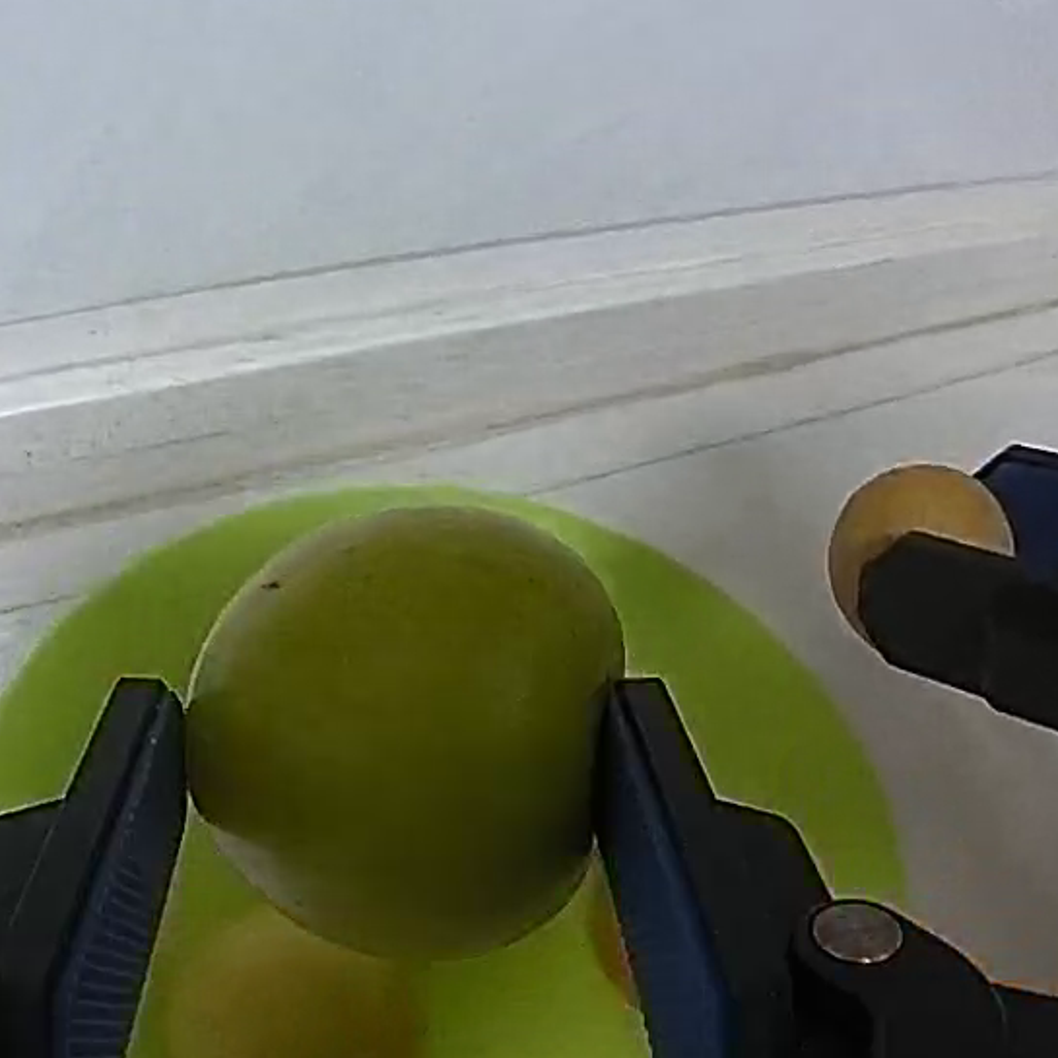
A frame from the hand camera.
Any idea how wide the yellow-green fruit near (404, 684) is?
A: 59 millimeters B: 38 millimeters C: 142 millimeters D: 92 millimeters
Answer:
B
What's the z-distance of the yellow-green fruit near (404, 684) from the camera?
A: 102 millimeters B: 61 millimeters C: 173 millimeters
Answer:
A
